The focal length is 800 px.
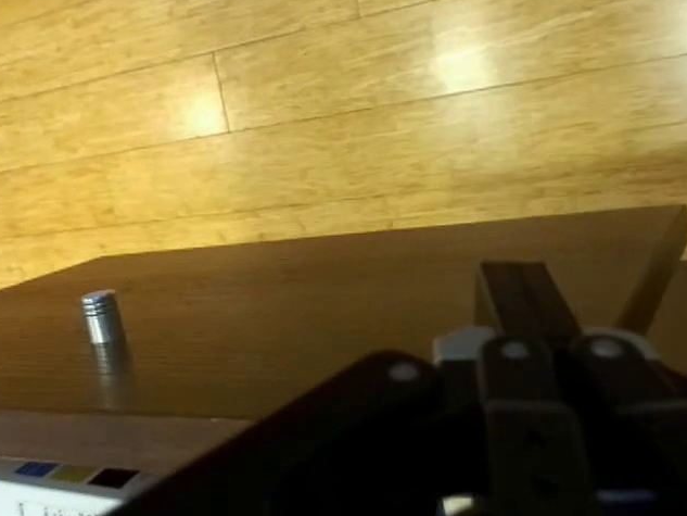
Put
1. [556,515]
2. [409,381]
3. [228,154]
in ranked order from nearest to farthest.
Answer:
[556,515], [409,381], [228,154]

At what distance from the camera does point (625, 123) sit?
1.09 m

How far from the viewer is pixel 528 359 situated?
0.12 metres

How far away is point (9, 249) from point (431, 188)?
1073 millimetres

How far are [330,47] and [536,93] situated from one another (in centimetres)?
35.4

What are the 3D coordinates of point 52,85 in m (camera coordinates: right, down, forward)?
(-0.594, -0.354, 1.641)

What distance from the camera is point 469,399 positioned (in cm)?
12.2

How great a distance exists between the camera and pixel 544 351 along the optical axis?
127mm

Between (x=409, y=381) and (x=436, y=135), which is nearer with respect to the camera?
(x=409, y=381)

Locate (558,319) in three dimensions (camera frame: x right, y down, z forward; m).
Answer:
(0.038, 0.011, 0.140)

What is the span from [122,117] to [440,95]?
26.67 inches

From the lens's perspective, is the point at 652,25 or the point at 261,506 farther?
the point at 652,25

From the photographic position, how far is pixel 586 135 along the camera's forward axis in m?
1.12

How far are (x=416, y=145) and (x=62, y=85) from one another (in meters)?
0.80

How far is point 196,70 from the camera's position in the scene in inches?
56.82

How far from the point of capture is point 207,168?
4.881 feet

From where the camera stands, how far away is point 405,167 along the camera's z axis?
50.39 inches

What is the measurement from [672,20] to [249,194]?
767 mm

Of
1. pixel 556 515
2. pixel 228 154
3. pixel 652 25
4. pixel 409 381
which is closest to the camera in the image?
pixel 556 515

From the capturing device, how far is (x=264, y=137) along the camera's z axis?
140.4cm

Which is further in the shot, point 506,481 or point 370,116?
point 370,116

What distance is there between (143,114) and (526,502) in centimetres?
153.1

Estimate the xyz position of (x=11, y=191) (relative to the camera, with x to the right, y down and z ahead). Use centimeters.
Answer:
(-73.4, -14.8, 178.9)
